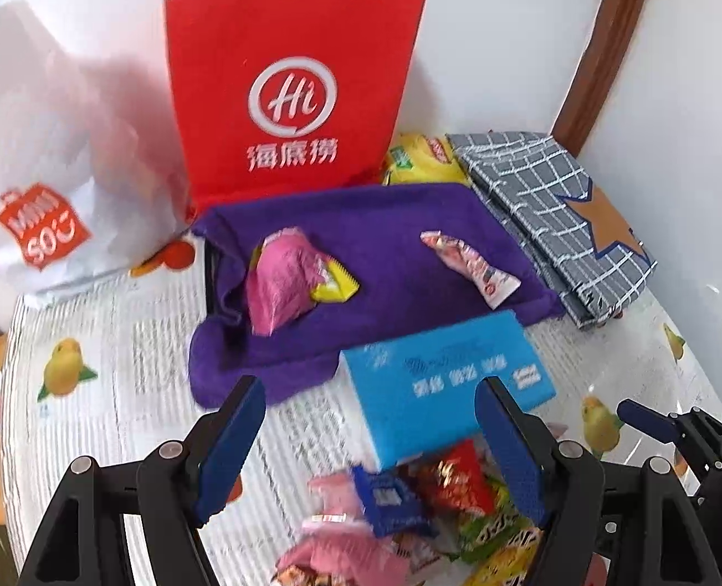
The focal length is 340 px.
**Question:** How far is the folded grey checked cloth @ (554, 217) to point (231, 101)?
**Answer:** ~44.3cm

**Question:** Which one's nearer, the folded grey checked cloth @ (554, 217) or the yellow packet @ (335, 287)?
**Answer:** the yellow packet

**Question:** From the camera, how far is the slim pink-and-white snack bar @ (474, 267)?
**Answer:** ~34.8cm

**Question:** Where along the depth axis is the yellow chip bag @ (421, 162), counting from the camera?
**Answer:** ~43.7cm

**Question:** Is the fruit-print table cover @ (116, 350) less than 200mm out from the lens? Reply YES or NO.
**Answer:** NO

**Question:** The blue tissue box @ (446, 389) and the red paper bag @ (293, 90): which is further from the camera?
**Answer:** the red paper bag

